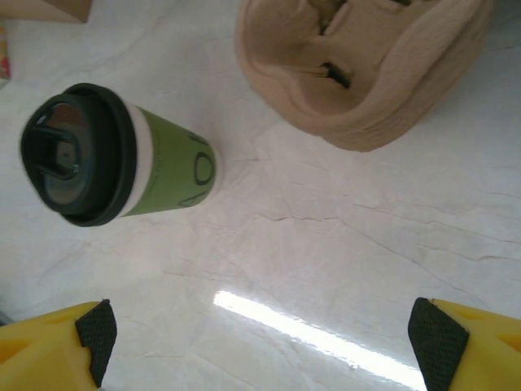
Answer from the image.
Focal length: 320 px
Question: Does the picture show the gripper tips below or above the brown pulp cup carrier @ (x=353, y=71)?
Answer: below

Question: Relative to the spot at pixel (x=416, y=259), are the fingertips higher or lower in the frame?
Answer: lower

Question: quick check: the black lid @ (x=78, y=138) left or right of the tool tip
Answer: left

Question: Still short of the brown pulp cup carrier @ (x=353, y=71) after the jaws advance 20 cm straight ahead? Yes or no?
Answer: no

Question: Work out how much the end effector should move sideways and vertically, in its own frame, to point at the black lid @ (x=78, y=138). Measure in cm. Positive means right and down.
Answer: [-10.4, -2.2]

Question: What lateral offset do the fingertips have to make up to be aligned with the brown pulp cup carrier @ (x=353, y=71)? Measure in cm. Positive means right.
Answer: +5.2

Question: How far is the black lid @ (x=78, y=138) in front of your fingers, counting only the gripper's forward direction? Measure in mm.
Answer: 109

